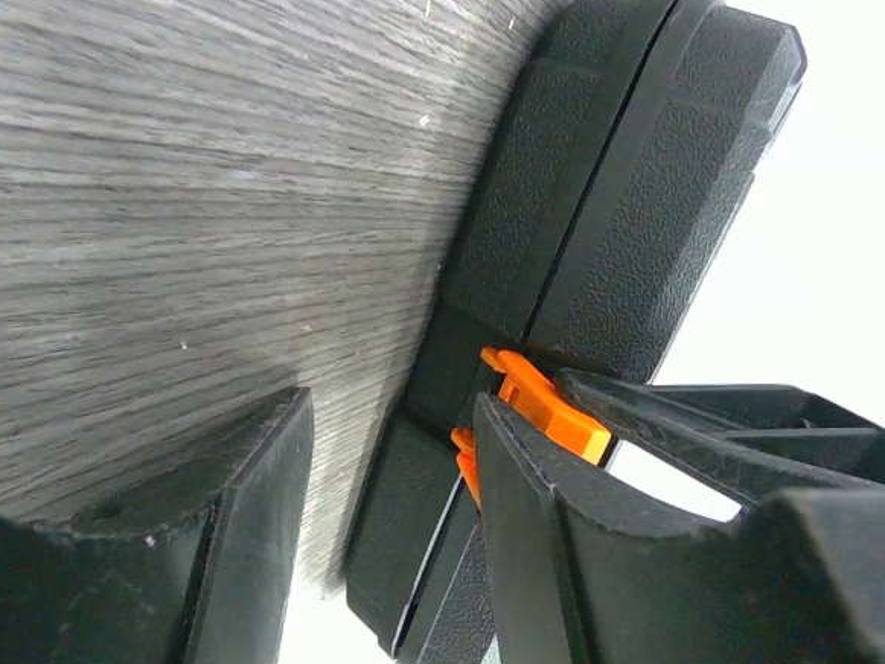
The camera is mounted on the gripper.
How far do the fingertips need to slide left or right to match up with the orange latch in metres?
Right: 0.035 m.
